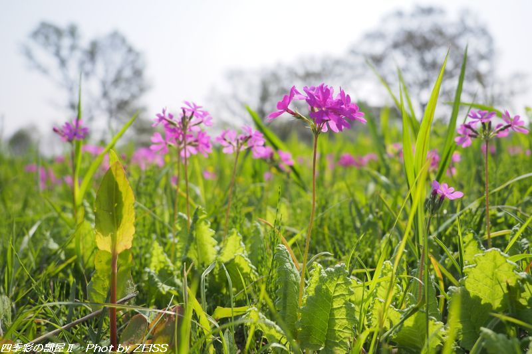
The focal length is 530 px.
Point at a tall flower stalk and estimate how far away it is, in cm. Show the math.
Location: (318, 123)
Edge pixels: (300, 307), (324, 84)
Apparent size = sqrt((324 - 300)^2 + (307 - 84)^2) = 224 px
Real size: about 15.7 cm
Distance = focal length * real size / apparent size = 530 * 15.7 / 224 = 37.1 cm
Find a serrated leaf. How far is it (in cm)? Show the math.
Location: (483, 292)
Edge pixels: (461, 345), (500, 251)
Apparent size = sqrt((500 - 461)^2 + (345 - 251)^2) = 102 px
Real size: about 6.7 cm
Distance = focal length * real size / apparent size = 530 * 6.7 / 102 = 34.8 cm
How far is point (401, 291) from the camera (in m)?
0.384
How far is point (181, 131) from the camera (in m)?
0.513
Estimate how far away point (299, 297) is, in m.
0.374
